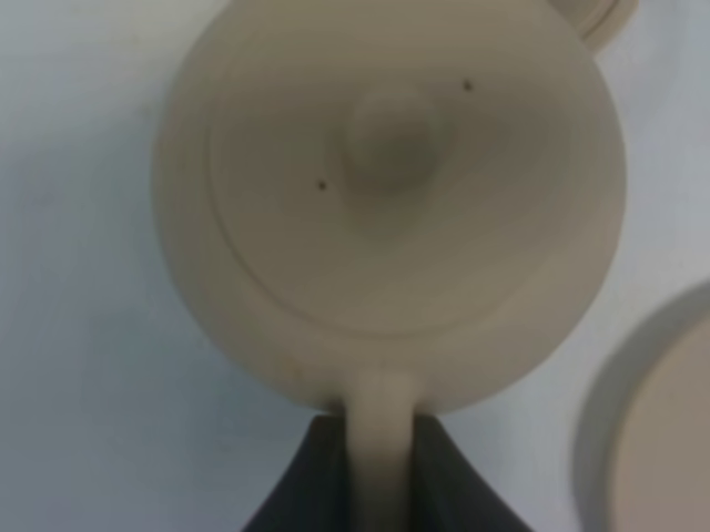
Prompt: What's the length of the vector from the spot at [675, 370] to the spot at [423, 499] in inches? Reply in plain English.
Response: Around 5 in, point to point.

Prompt: In terms of distance from the camera, does the spot at [423, 499] exceed the spot at [675, 370]?
Response: No.

Prompt: How far away does the spot at [580, 509] sit from the point where this was shot in inches? Reply in plain English.
Response: Somewhere near 8 in.

Prompt: How far is the spot at [39, 197] from where the picture was taken in inches? Reply in plain English.
Response: 8 in or so.

Prompt: Depth of the spot at [33, 395] from the viewer in inches? Reply in plain English.
Response: Its depth is about 9 in.

